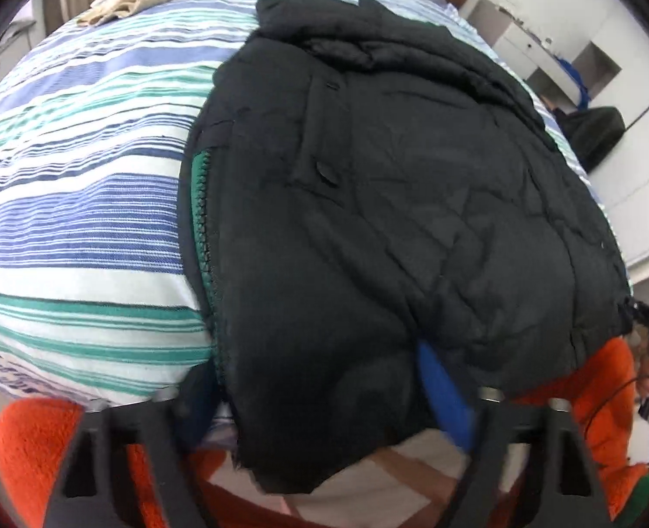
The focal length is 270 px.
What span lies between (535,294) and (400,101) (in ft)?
0.514

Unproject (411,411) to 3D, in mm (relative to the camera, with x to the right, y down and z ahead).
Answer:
(37, 62, 96)

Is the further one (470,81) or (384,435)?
(470,81)

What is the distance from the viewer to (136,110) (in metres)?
0.126

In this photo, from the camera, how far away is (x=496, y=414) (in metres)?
0.054

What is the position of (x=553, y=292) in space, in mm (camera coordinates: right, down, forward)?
(124, 15, 105)

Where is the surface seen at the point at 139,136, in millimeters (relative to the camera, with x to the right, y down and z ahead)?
(-108, -75, 116)

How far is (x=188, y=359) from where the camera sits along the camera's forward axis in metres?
0.092

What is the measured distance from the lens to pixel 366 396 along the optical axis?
0.292 feet

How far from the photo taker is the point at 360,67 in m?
0.195

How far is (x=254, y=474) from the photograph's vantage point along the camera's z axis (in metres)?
0.078

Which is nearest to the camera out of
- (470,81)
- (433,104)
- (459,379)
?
(459,379)

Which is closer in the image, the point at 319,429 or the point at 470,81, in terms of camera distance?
the point at 319,429

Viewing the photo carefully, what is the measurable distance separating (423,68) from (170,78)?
22.8 cm

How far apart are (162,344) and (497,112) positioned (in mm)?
332

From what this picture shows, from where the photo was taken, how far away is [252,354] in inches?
2.96

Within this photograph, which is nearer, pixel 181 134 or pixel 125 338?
pixel 125 338

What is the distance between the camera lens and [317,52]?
0.186 metres

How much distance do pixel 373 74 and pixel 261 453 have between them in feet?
0.887

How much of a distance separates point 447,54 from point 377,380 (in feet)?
1.043

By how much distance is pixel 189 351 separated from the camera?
0.303 ft

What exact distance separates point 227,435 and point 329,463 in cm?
4.3

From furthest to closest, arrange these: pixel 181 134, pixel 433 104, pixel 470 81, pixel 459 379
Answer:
pixel 470 81
pixel 433 104
pixel 181 134
pixel 459 379
